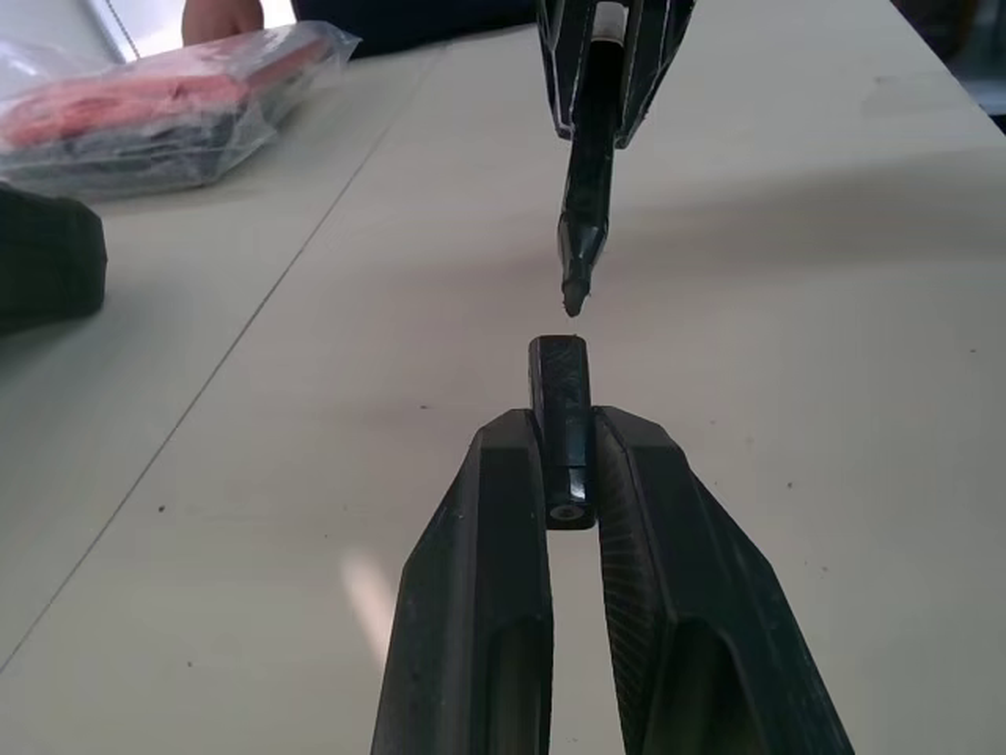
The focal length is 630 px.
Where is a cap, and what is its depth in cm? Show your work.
Pixel: (560, 423)
Edges: (554, 335), (575, 529)
Size in pixels = √((575 − 554)² + (529 − 335)²) = 195 px
Real size ≈ 3.1 cm
Depth = focal length × real size ÷ size in pixels = 630 × 3.1 ÷ 195 = 10.0 cm
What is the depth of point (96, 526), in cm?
24.4
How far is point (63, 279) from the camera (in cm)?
34.6
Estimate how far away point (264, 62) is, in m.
0.472
